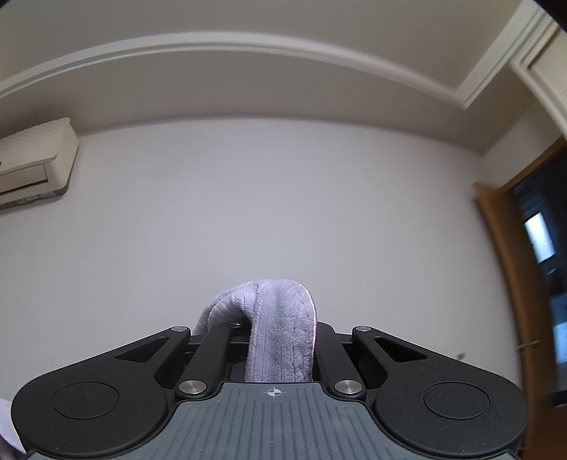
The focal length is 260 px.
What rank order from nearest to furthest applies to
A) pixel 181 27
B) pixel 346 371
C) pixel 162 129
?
pixel 346 371 < pixel 181 27 < pixel 162 129

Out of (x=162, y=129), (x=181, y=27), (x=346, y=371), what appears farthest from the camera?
(x=162, y=129)

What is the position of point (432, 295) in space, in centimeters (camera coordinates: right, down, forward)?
(66.5, 20.5, 94.4)

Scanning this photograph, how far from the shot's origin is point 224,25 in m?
0.798

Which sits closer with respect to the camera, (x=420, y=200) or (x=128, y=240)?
(x=128, y=240)

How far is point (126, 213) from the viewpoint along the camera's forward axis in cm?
86.2

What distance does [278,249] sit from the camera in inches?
35.76

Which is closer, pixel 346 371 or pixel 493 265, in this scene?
pixel 346 371

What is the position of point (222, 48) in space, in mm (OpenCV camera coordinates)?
(-196, -775, 810)

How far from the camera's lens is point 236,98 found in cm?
104.7

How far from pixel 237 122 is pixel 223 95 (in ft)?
0.471

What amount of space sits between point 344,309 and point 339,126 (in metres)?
0.909

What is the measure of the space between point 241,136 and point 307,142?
0.296 metres

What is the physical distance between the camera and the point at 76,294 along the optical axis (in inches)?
28.38

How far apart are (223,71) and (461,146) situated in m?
1.703

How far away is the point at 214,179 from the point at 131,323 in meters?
0.601

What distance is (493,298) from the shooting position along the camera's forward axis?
1.019 m

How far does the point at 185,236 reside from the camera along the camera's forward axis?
873mm

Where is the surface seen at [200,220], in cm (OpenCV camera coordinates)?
(-25.0, -8.9, 90.3)

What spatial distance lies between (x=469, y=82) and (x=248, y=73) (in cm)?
149.3

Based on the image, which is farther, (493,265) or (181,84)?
(493,265)

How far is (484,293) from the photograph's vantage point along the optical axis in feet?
3.334

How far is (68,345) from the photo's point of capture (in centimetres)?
65.2
